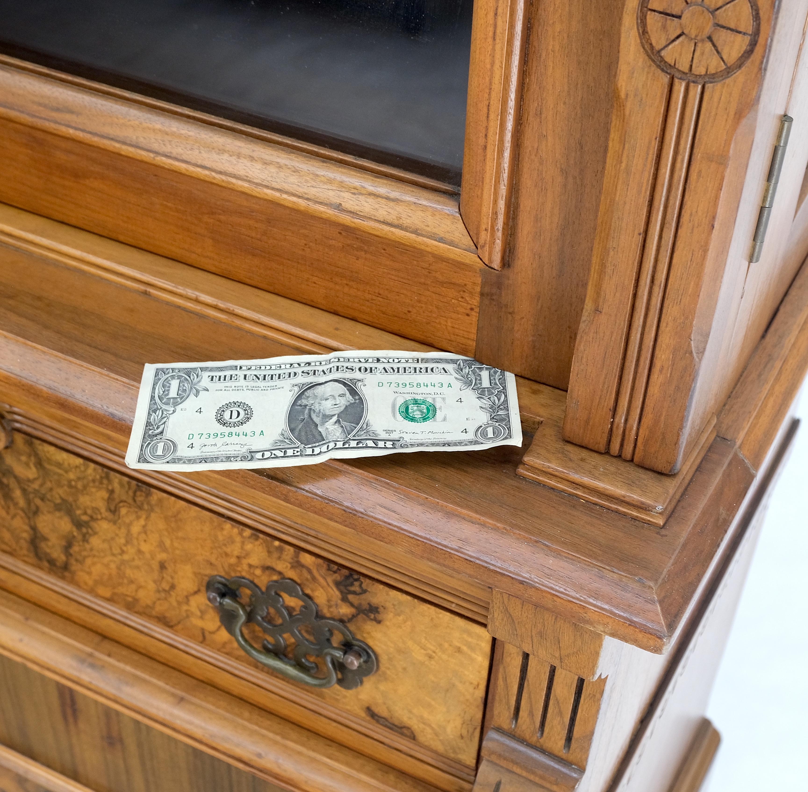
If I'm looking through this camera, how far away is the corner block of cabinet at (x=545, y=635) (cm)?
~54 centimeters
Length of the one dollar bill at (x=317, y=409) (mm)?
~153 millimeters
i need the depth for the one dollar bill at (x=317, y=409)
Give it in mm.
~561 millimeters
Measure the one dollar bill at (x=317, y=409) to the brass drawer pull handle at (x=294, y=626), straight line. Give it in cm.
~13 centimeters
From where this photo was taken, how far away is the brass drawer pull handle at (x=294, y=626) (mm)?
~636 millimeters
